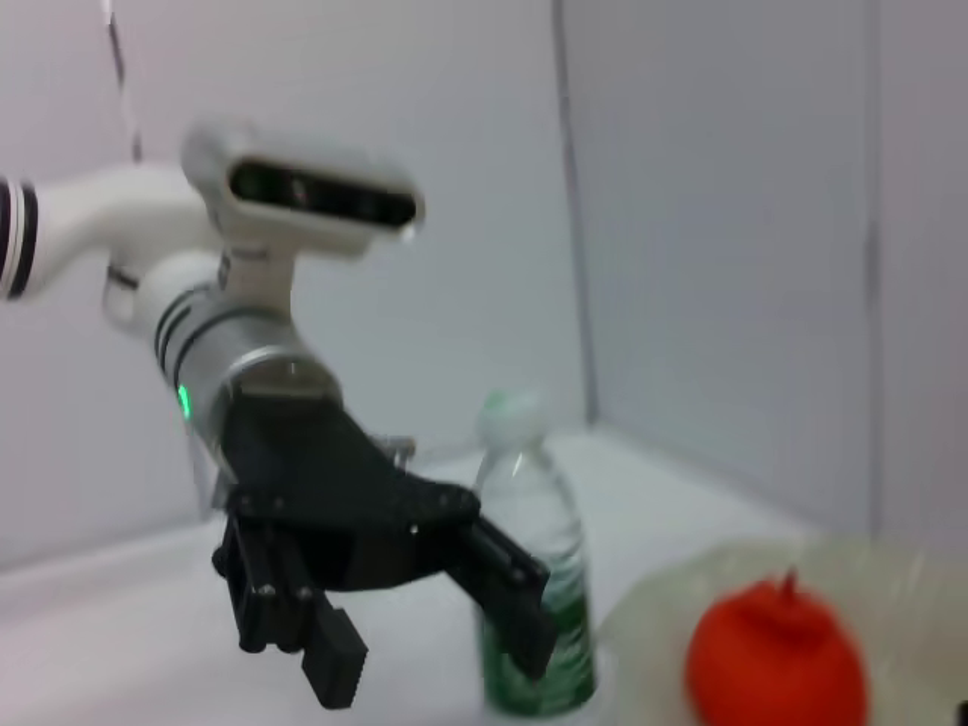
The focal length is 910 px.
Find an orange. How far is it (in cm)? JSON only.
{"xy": [775, 666], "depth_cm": 43.0}
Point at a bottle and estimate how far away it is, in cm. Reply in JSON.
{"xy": [569, 639], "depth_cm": 44.0}
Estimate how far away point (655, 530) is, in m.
0.713
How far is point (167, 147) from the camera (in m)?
0.797
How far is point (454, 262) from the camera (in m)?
0.914
